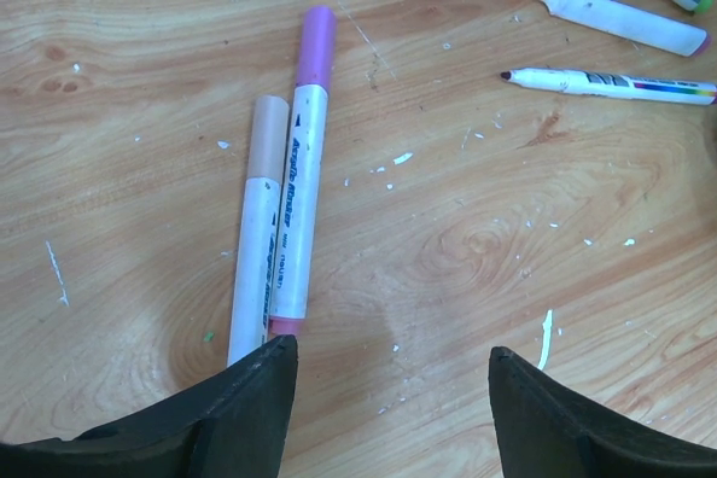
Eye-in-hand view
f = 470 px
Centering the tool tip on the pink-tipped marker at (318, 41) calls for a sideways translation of 3.0 centimeters left.
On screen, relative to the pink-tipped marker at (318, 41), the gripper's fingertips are lower.
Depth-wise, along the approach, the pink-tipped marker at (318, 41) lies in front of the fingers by 10.1 centimeters.
